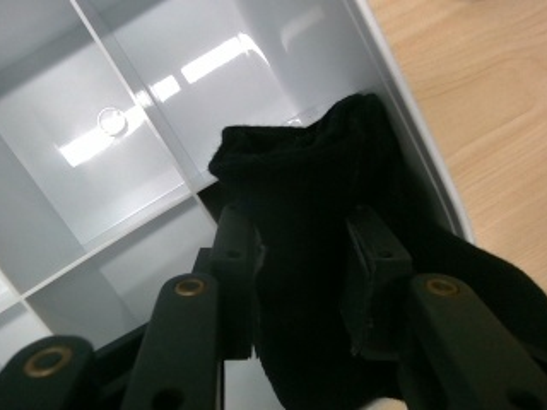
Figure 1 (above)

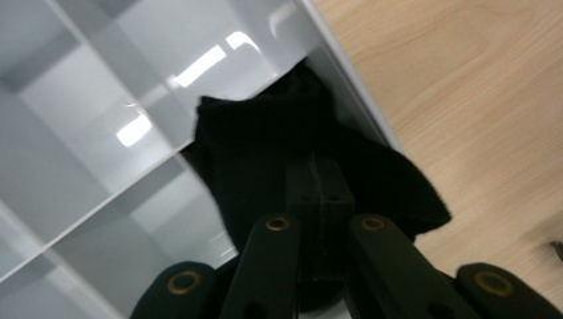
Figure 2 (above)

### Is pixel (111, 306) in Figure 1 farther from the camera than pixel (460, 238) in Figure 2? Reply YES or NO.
NO

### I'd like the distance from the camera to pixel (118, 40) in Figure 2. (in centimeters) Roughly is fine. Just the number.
14

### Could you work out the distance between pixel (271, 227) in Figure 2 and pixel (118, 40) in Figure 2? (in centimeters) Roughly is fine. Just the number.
13

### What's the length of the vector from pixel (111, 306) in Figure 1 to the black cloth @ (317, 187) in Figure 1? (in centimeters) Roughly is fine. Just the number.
12

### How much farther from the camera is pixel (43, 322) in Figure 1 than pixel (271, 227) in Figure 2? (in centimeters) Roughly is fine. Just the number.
4

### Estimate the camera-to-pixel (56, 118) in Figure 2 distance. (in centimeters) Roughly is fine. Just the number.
15

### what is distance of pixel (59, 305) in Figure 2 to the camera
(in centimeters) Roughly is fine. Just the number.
16

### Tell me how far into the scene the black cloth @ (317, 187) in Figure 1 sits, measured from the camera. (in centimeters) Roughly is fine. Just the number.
9

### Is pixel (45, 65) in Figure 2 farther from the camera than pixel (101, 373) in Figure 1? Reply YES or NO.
YES

